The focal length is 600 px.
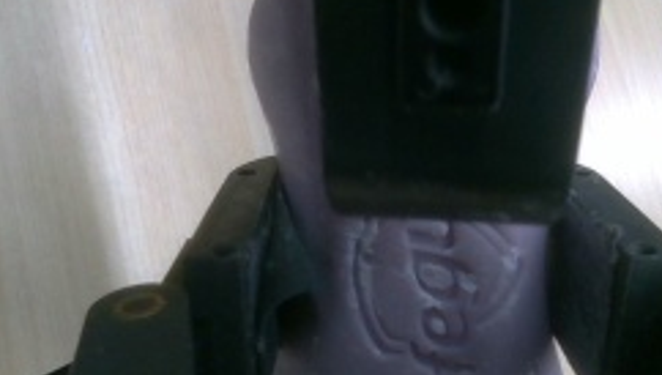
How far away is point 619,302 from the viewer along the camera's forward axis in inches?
2.65

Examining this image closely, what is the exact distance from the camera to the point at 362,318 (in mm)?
75

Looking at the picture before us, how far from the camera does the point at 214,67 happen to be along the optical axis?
0.207 m

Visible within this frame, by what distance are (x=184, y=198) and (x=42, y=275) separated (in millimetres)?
46

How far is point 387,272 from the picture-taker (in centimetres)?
7.4

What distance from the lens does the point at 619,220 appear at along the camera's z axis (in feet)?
0.240

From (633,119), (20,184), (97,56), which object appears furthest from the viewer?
(633,119)

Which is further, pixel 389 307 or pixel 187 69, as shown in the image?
pixel 187 69

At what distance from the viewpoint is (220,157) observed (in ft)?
0.656

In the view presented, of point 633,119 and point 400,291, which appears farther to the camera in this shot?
point 633,119

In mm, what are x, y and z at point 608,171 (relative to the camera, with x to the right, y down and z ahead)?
(162, -10, 340)

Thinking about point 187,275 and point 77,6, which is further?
point 77,6

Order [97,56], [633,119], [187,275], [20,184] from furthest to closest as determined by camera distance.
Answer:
[633,119]
[97,56]
[20,184]
[187,275]

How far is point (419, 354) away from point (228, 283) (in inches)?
1.00

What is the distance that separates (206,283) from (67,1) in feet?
0.491

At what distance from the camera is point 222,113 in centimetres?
20.4

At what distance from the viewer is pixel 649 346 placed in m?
0.068

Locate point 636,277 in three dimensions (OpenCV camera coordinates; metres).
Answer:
(0.034, 0.010, 0.065)

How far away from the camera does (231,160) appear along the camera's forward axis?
0.662ft

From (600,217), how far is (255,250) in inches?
1.70

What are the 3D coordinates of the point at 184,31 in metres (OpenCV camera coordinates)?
(-0.050, -0.054, 0.204)

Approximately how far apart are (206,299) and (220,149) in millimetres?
136
